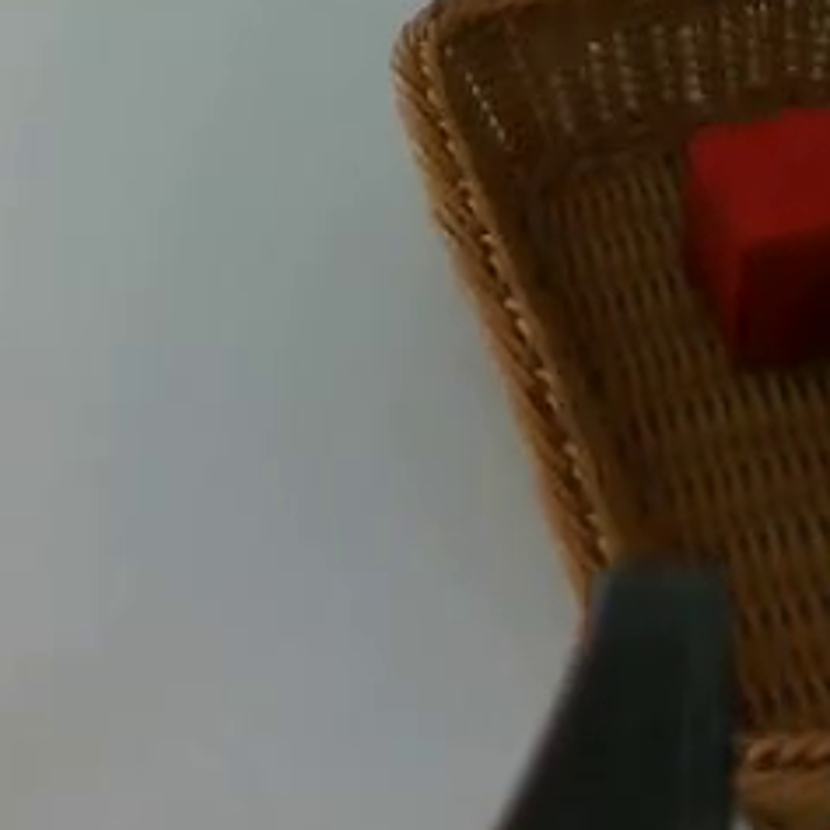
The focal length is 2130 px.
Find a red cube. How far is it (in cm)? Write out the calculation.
Position in the image: (803, 222)
Edge pixels: (776, 117), (822, 355)
Apparent span = √((822 - 776)² + (355 - 117)²) = 242 px
True span ≈ 6.7 cm
Distance = focal length · true span / apparent span = 2130 · 6.7 / 242 = 59.0 cm
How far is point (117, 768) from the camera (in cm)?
51.4
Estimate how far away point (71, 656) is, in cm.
54.0
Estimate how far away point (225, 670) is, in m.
0.536
